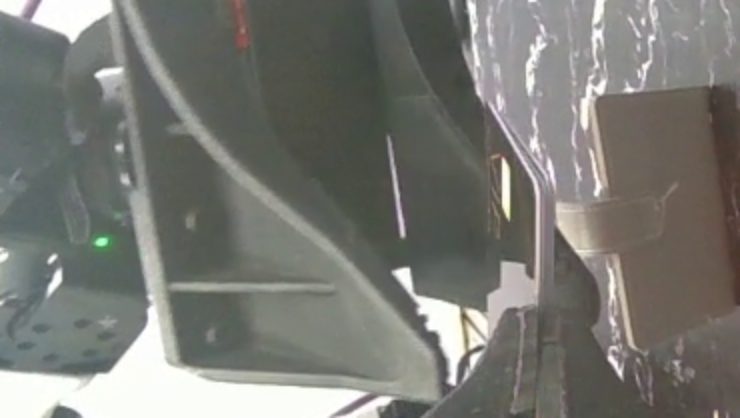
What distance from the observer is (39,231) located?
1.045 ft

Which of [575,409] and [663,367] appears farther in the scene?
[663,367]

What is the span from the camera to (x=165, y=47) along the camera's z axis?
21.4 cm

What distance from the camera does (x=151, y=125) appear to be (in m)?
0.220

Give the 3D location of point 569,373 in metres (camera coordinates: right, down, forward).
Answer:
(0.024, 0.020, 0.104)

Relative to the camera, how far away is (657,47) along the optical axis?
16.65 inches

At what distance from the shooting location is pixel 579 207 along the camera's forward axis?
1.106ft

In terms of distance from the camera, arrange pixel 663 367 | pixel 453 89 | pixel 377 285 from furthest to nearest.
pixel 663 367
pixel 453 89
pixel 377 285

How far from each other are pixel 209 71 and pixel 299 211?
0.042 metres

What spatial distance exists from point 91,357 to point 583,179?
0.322m

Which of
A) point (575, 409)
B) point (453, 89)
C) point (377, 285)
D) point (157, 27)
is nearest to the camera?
point (575, 409)

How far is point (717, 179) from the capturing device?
372 millimetres

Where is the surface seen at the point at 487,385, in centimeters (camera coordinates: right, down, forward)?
(1.4, 2.1, 10.3)

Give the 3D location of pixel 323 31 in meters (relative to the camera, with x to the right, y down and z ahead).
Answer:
(-0.012, -0.050, 0.249)

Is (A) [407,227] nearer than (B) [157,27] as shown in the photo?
No

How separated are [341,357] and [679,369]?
12.05 inches

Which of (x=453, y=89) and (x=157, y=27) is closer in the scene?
(x=157, y=27)

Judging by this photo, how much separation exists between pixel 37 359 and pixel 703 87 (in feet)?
0.977

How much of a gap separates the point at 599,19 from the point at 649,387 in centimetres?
22.1

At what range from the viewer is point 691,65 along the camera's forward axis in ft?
1.282

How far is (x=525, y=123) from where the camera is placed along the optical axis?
0.660 meters

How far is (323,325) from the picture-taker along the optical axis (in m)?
0.207

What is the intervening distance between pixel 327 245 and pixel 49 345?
7.84 inches
